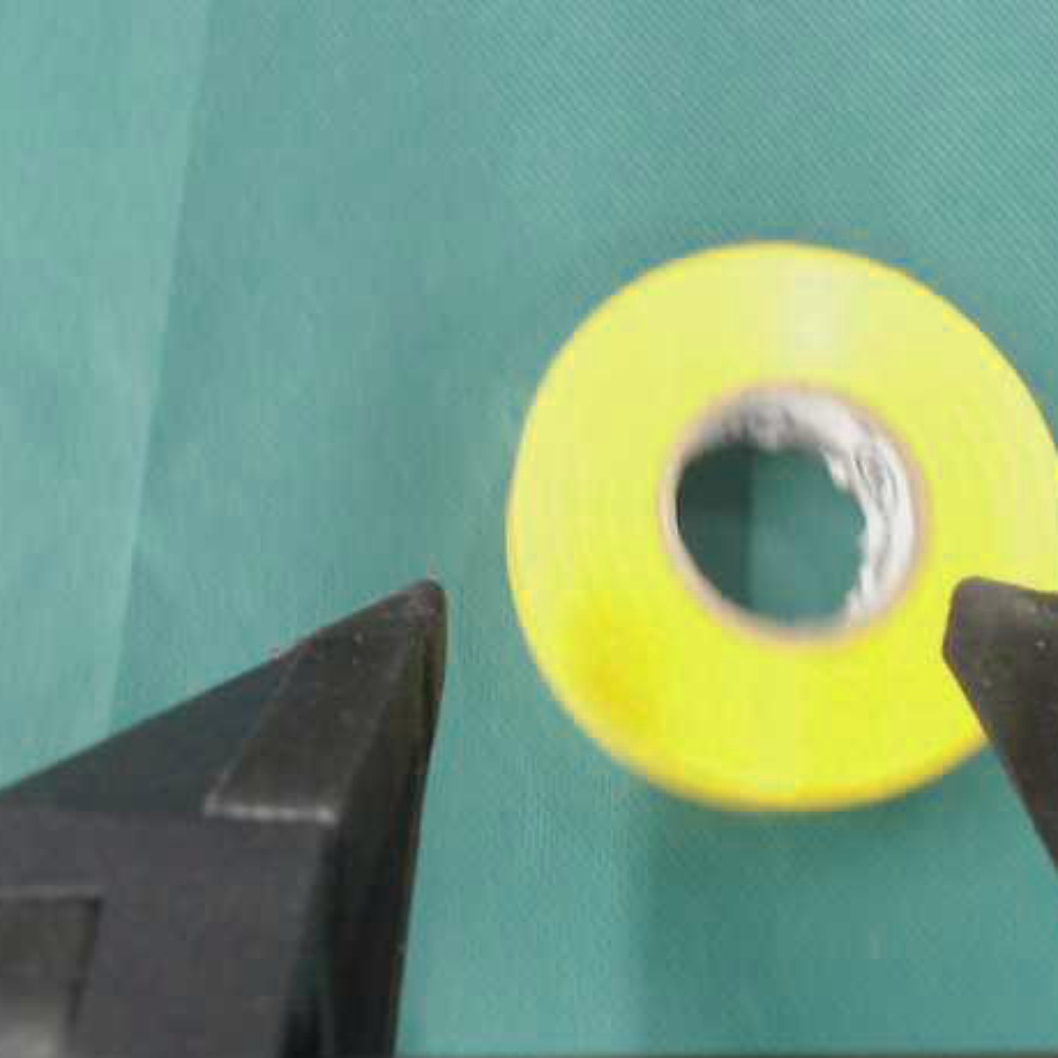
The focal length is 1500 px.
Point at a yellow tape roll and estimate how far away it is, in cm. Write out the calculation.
Pixel: (731, 708)
Endpoints: (644, 772), (916, 283)
Size in the image = √((916 - 644)² + (772 - 283)²) = 560 px
Actual size ≈ 7.7 cm
Distance = focal length · actual size / size in the image = 1500 · 7.7 / 560 = 20.6 cm
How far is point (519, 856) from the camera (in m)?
0.21
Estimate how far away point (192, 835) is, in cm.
8.6
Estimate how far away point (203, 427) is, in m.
0.22
